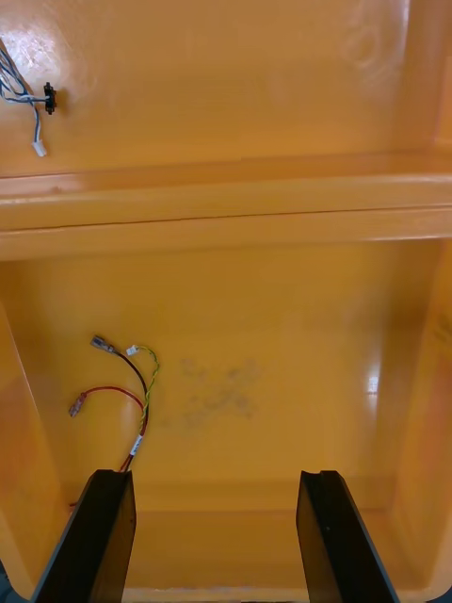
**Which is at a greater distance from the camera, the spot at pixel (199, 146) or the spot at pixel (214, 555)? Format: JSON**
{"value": "spot at pixel (214, 555)"}

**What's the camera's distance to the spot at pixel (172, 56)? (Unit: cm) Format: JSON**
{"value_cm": 19.7}

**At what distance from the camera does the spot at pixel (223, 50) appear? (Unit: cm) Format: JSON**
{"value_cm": 19.5}

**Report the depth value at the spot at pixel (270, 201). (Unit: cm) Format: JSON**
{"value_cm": 16.5}

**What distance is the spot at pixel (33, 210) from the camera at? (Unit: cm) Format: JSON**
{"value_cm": 17.0}

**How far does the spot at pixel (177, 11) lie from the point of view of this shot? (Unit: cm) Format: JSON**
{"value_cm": 18.9}

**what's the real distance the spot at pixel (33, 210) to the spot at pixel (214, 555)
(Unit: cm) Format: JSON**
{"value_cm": 30.5}

